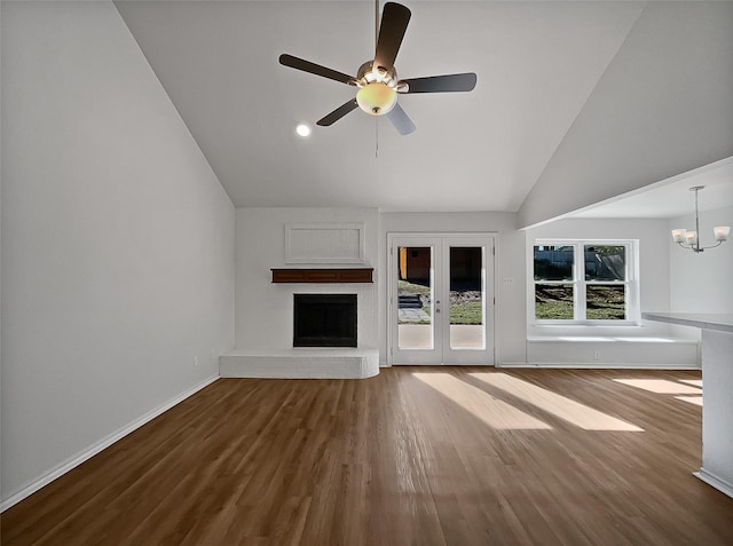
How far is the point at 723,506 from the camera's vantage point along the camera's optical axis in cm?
230

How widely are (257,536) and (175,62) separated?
407 cm

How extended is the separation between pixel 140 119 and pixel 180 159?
0.74 meters

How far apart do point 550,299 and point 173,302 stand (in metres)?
5.91

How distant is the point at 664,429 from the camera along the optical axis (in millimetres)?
3490

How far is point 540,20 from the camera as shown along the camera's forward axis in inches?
136

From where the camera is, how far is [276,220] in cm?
604

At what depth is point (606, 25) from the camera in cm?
339

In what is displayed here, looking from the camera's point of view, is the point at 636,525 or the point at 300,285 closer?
the point at 636,525

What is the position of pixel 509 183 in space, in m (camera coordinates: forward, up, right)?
(5.44, 1.26, 2.01)

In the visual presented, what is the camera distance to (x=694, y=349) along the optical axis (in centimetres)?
585

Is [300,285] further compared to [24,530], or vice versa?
[300,285]

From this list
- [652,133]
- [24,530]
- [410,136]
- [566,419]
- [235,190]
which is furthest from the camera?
[235,190]

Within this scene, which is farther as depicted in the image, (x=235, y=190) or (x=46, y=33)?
(x=235, y=190)

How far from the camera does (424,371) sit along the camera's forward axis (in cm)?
577

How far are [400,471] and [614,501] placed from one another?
1315 millimetres

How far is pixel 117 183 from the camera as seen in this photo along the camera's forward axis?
325 centimetres

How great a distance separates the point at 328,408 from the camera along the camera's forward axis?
13.4ft

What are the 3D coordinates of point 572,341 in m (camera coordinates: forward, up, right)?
(6.00, -1.07, 3.20)

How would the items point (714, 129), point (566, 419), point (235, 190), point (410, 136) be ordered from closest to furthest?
point (714, 129)
point (566, 419)
point (410, 136)
point (235, 190)

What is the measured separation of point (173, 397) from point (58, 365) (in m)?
1.69

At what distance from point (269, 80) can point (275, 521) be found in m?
3.88

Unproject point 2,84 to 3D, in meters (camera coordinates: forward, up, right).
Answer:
(2.27, 1.11, -2.14)
